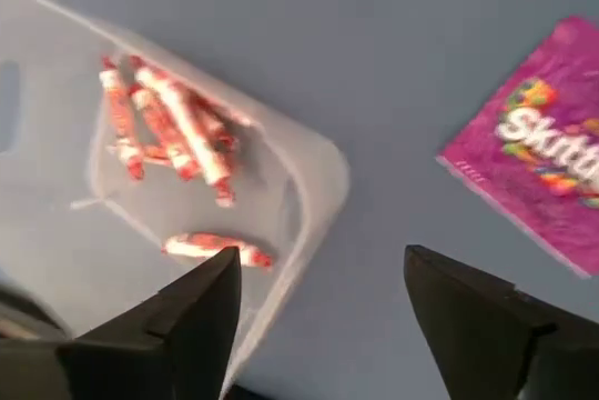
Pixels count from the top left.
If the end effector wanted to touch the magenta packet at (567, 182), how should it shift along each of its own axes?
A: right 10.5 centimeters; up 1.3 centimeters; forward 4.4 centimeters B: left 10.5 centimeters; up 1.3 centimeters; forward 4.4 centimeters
A
